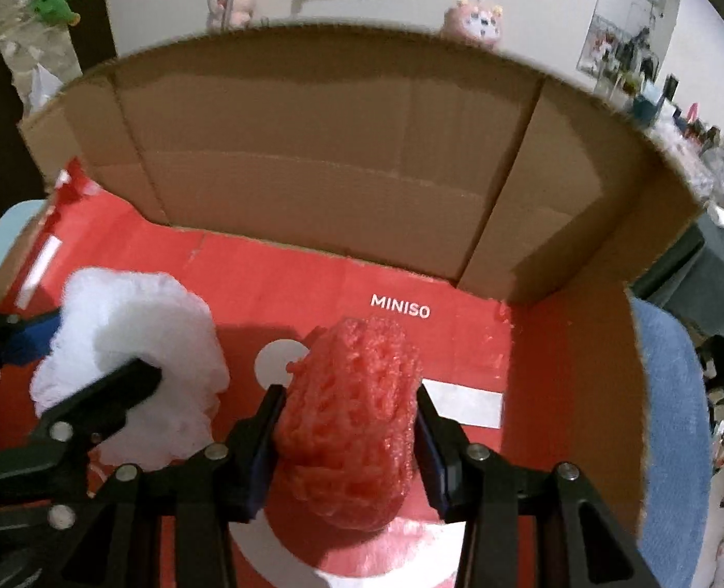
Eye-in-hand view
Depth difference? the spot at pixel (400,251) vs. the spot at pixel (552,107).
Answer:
around 9.0 centimeters
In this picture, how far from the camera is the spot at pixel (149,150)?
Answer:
around 14.7 centimeters
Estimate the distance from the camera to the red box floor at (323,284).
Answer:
around 18.6 centimeters
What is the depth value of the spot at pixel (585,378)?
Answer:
around 12.6 centimeters
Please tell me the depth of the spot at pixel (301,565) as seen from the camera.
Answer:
around 10.3 centimeters
